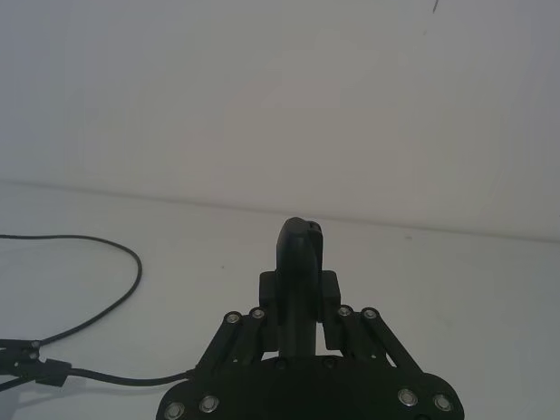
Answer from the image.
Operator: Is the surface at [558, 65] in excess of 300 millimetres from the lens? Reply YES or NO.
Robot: YES
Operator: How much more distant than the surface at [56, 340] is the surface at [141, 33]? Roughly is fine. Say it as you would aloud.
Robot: one hundred sixty-six millimetres
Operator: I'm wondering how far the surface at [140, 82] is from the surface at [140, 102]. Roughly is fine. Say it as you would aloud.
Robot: thirty-three millimetres
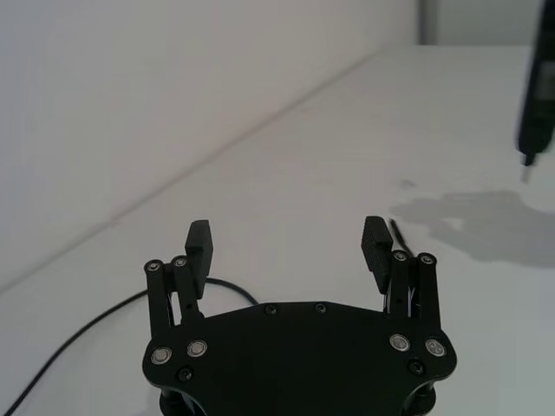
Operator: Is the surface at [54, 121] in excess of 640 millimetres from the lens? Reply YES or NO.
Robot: NO
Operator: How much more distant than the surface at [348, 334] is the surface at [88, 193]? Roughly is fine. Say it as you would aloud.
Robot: three hundred forty-eight millimetres
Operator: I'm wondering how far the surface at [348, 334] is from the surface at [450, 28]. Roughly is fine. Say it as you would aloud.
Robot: nine hundred ninety-one millimetres
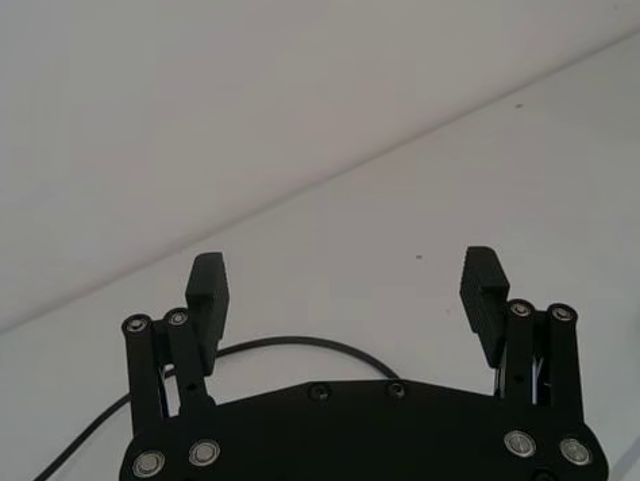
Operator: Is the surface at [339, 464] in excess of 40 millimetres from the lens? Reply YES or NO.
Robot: YES
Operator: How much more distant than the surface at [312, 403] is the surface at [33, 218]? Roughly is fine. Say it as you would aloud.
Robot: three hundred fifteen millimetres
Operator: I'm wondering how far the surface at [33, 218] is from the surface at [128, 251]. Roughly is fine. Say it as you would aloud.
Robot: eighty-three millimetres
